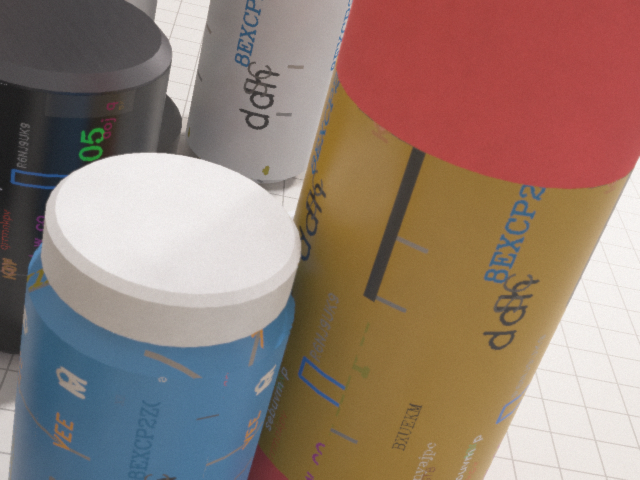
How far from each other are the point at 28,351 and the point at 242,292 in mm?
56

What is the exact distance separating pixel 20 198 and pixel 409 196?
140 millimetres

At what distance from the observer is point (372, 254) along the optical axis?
234 millimetres

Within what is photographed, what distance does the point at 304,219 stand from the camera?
0.833ft

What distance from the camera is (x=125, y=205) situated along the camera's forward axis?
230 mm

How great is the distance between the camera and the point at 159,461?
0.762 ft

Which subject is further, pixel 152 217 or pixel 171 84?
pixel 171 84

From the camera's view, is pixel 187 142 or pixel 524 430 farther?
pixel 187 142

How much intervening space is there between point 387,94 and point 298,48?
0.726 ft

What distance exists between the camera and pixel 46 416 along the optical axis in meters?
0.234

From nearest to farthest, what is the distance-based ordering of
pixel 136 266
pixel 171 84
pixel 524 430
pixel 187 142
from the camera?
pixel 136 266
pixel 524 430
pixel 187 142
pixel 171 84

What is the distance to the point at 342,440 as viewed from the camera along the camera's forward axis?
0.863 ft

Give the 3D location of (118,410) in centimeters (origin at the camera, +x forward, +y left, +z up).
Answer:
(22.3, 4.4, -3.7)

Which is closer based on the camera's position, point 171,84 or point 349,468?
point 349,468

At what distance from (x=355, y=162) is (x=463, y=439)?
0.082 m

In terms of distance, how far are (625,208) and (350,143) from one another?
0.351 meters

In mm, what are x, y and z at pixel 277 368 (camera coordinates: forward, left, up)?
(244, 10, -31)

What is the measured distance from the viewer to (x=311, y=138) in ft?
1.547

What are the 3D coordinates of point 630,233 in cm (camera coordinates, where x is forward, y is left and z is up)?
(52.3, -16.0, 0.3)

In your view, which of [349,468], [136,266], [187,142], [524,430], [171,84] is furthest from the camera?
[171,84]

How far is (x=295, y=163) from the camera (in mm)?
472

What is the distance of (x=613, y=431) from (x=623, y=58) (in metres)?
0.227

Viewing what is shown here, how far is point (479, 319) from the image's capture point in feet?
0.775
